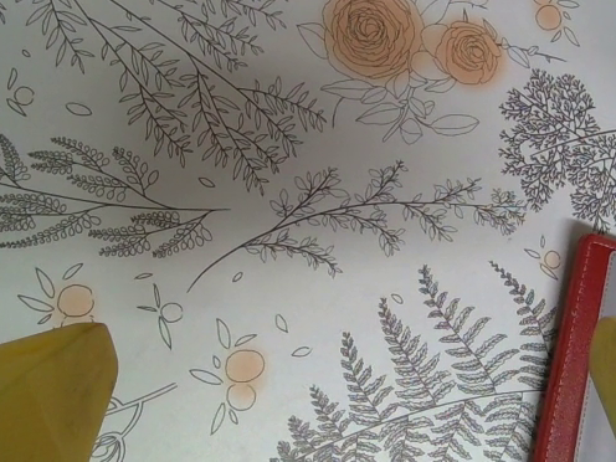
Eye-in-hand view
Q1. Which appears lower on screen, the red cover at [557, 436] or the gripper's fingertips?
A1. the red cover at [557, 436]

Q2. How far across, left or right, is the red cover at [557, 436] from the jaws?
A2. 7.9 cm to the right

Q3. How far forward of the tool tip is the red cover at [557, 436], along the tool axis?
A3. 5.0 cm

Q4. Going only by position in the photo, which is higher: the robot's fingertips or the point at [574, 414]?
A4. the robot's fingertips

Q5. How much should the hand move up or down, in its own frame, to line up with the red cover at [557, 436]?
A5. 10.1 cm down

